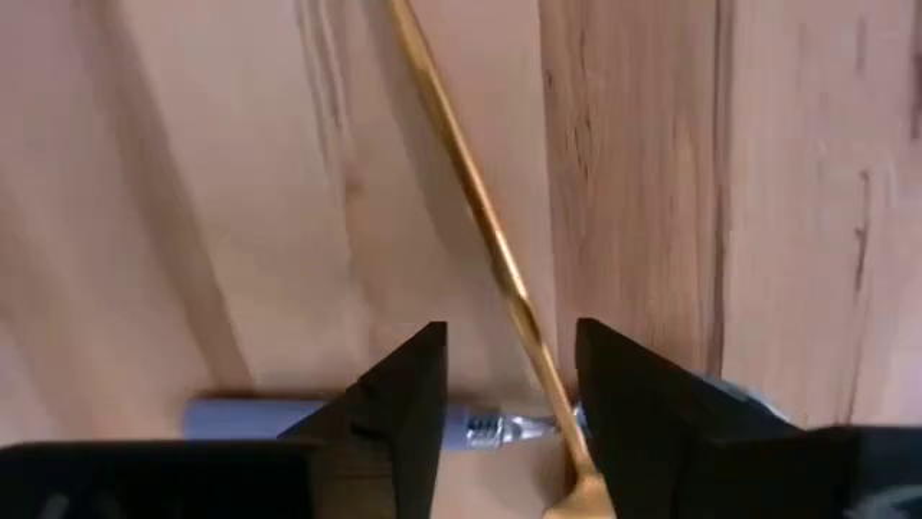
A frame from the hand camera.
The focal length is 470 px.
Poking the purple-handled spoon near (260,423) so it drifts toward the gold spoon near (483,229): left or right side, as the camera sees it?
[1] right
[2] left
[2] left

After turning the image 90 degrees clockwise, is the gold spoon near (483,229) above or below the purple-handled spoon near (260,423)?
[1] above
[2] below
[2] below

